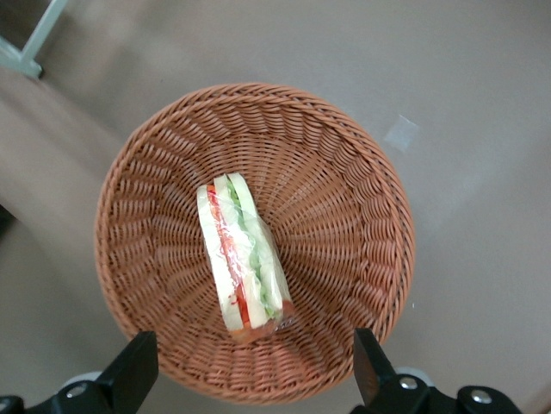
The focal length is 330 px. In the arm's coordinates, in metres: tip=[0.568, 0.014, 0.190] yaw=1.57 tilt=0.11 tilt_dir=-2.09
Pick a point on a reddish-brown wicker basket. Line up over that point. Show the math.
Reddish-brown wicker basket: at (344, 224)
Where the gripper would land: (272, 267)
Gap right in the image: about 0.063 m
Gap up in the image: about 0.019 m
Image right, in the arm's axes = (cos(yaw), sin(yaw)) = (cos(1.57), sin(1.57)) = (0.001, 1.000)
Image up, in the arm's axes = (-sin(yaw), cos(yaw)) = (-1.000, 0.001)
Move = gap right * image right + gap up * image up = 0.063 * (0.001, 1.000) + 0.019 * (-1.000, 0.001) = (-0.019, 0.063) m
Goal = tip + move = (0.568, 0.014) + (-0.019, 0.063) = (0.549, 0.077) m
Distance to move = sqrt((-0.019)^2 + 0.063^2) = 0.066 m
Lined up before moving (within 0.02 m)? 0.066 >= 0.02, so no
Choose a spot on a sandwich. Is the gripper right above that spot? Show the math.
Sandwich: at (242, 259)
Where the gripper would land: (272, 267)
Gap right in the image: about -0.023 m
Gap up in the image: about 0.005 m
Image right, in the arm's axes = (cos(yaw), sin(yaw)) = (cos(1.57), sin(1.57)) = (0.001, 1.000)
Image up, in the arm's axes = (-sin(yaw), cos(yaw)) = (-1.000, 0.001)
Move = gap right * image right + gap up * image up = -0.023 * (0.001, 1.000) + 0.005 * (-1.000, 0.001) = (-0.005, -0.023) m
Goal = tip + move = (0.568, 0.014) + (-0.005, -0.023) = (0.563, -0.009) m
Distance to move = sqrt((-0.005)^2 + (-0.023)^2) = 0.024 m
Lined up (within 0.02 m)? 0.024 >= 0.02, so no
